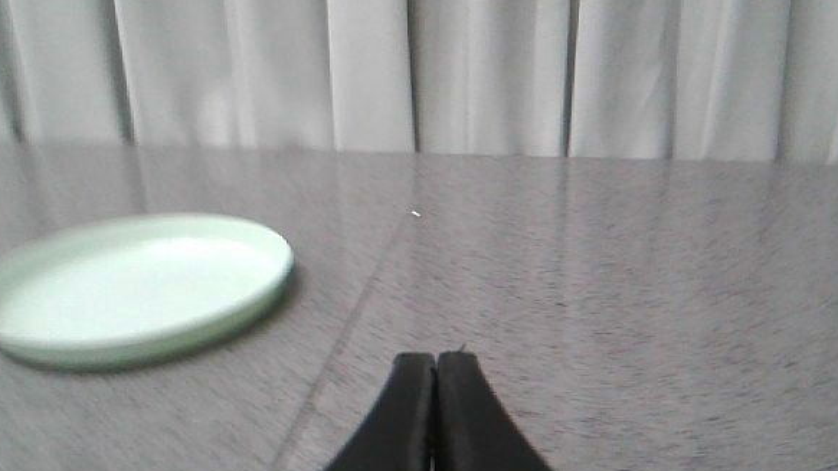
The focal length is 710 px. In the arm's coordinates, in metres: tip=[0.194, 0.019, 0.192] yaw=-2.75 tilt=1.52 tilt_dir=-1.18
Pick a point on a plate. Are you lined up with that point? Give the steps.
Plate: at (134, 284)
Spot straight below the gripper: below the picture
Gap right in the picture ~ -0.176 m
Gap up in the picture ~ 0.281 m
Picture right, in the arm's axes = (cos(yaw), sin(yaw)) = (cos(-2.75), sin(-2.75)) = (-0.924, -0.382)
Picture up, in the arm's axes = (-sin(yaw), cos(yaw)) = (0.382, -0.924)
Move = gap right * picture right + gap up * picture up = -0.176 * (-0.924, -0.382) + 0.281 * (0.382, -0.924) = (0.270, -0.192) m
Goal = tip + move = (0.194, 0.019) + (0.270, -0.192) = (0.464, -0.173) m
Distance to move = sqrt(0.270**2 + (-0.192)**2) = 0.331 m
Lined up (within 0.02 m)? 0.331 >= 0.02, so no
